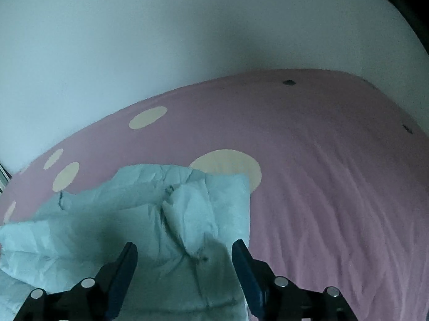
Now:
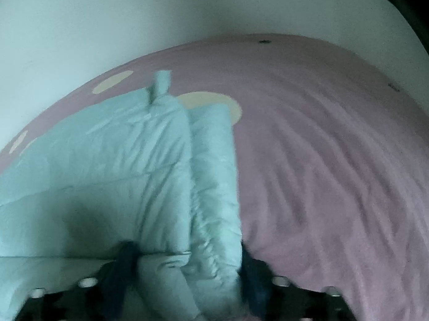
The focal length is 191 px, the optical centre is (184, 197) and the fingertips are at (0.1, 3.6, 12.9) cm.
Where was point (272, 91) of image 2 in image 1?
[289, 150]
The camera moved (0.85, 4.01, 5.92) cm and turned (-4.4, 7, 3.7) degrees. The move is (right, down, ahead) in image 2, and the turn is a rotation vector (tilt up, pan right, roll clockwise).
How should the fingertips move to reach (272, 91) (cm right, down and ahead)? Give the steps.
In image 1: (289, 150)
Lens distortion: too large to triangulate
Estimated depth ≈ 19.3 cm
Right of the camera ≈ 11.0 cm
Down from the camera ≈ -13.3 cm
Offset = (right, down, depth) - fingertips = (11.0, -13.3, 19.3) - (0.1, 3.6, 12.9) = (10.9, -16.9, 6.4) cm
Between the fingers? no
